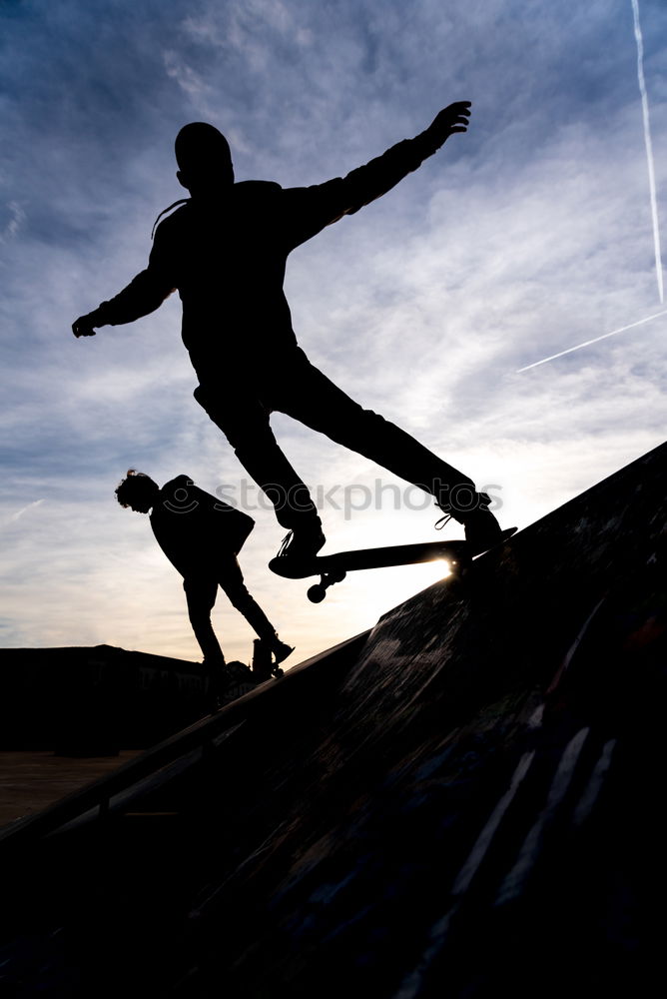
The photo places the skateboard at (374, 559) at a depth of 206 centimetres.
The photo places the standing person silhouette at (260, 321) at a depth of 190 centimetres.
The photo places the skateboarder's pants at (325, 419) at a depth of 192 centimetres.
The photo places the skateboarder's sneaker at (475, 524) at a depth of 199 centimetres.
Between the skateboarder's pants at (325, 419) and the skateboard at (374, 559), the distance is 49 centimetres.
